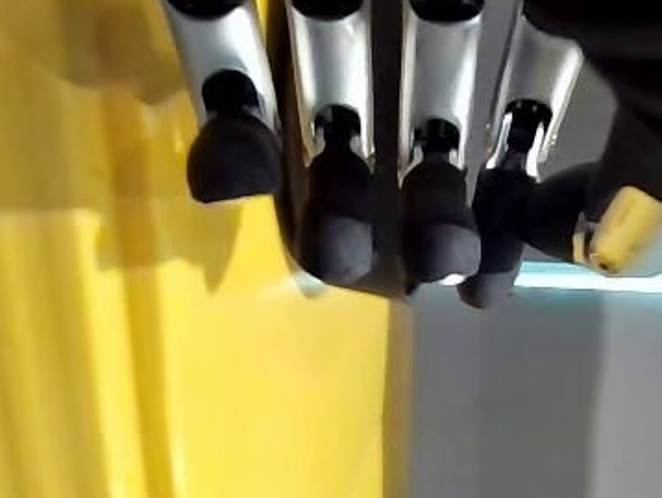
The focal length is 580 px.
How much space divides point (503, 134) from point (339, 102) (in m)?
0.036

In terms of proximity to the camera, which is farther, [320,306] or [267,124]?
[320,306]

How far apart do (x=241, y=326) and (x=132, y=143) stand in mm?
72

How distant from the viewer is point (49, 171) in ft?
0.469

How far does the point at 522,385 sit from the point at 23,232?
30.15 inches

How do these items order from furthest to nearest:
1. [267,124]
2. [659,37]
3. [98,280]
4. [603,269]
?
1. [98,280]
2. [267,124]
3. [603,269]
4. [659,37]

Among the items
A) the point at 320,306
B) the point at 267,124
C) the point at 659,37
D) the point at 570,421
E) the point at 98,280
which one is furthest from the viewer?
the point at 570,421

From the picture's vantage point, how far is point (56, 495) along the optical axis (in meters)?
0.159

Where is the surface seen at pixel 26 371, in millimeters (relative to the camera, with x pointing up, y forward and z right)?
(-32, 154, -79)

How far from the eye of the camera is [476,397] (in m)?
0.819

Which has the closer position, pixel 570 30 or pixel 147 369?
pixel 570 30

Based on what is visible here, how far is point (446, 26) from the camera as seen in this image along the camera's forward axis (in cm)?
10.5

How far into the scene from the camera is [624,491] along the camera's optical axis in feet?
2.555

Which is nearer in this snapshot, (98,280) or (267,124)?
(267,124)

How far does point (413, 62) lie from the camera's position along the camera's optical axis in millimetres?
113

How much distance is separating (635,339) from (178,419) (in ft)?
2.472

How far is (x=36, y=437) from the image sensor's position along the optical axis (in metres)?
0.157

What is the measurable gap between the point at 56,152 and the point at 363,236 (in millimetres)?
78

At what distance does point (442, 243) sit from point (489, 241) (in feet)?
0.082

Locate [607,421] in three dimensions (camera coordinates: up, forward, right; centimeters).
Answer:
(-24.5, 77.4, 39.4)

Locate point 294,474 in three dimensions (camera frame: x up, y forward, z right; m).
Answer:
(-0.102, 0.253, -0.017)

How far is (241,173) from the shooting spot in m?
0.113

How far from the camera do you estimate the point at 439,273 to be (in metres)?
0.104
